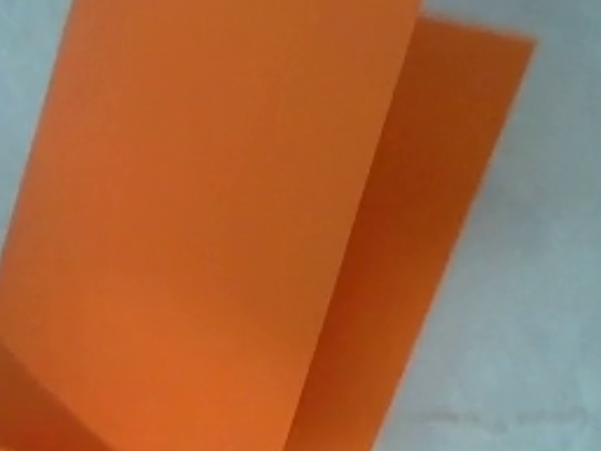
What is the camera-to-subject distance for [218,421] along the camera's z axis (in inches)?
6.62

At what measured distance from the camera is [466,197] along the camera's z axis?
0.173 m

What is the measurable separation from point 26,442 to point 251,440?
0.058 metres

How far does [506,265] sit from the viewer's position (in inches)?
6.70

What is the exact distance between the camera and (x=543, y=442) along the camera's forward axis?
166 mm

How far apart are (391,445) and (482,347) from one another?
0.025 meters

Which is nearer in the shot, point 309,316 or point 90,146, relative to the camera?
point 309,316

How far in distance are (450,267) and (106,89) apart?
77 millimetres

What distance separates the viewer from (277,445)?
0.531 feet

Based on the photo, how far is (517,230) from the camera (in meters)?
0.170

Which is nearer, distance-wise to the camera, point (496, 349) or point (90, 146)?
point (496, 349)

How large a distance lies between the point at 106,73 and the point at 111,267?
4.1 centimetres

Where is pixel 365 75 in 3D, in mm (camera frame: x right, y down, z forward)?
(10, -24, 157)

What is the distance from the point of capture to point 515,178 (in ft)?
0.561

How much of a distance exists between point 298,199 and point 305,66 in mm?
23

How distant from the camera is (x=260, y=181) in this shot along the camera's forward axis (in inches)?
6.57

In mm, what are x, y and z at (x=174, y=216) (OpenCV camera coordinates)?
(-24, -2, 177)

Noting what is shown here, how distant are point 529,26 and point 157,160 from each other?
69 mm

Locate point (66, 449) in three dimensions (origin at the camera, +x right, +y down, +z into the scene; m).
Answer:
(-0.049, 0.047, 0.186)

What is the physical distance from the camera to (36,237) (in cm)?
19.9
